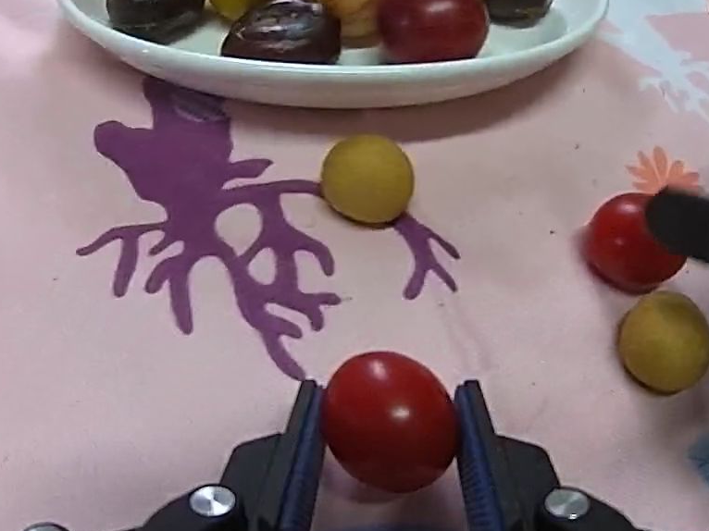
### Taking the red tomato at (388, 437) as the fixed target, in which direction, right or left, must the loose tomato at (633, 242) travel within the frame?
left

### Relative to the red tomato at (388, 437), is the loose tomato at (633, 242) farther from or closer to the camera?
farther

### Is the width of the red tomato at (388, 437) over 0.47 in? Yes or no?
Yes

